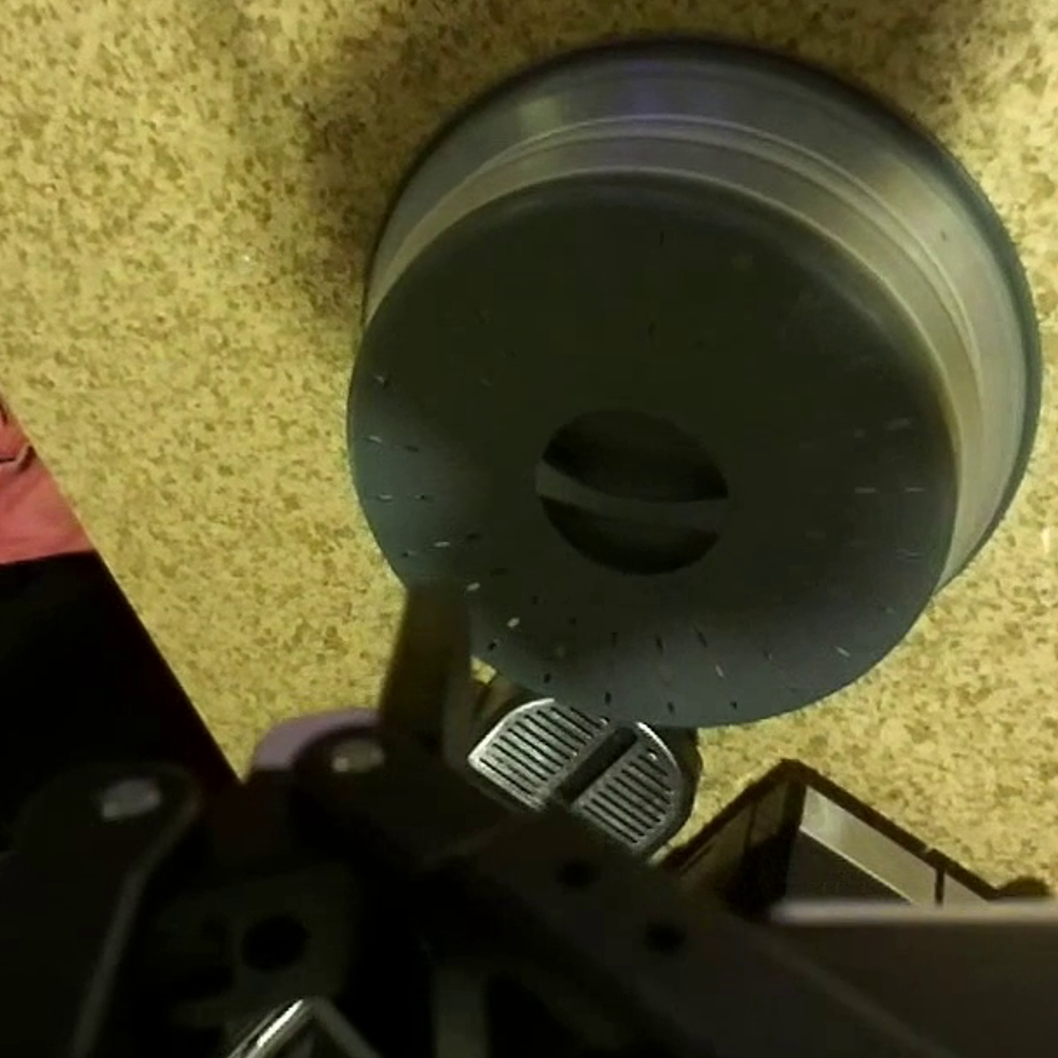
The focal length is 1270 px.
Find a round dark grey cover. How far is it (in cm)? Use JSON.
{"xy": [666, 280], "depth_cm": 38.4}
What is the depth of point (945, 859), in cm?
59.4
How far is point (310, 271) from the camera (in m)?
0.516
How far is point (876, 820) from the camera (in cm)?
58.7
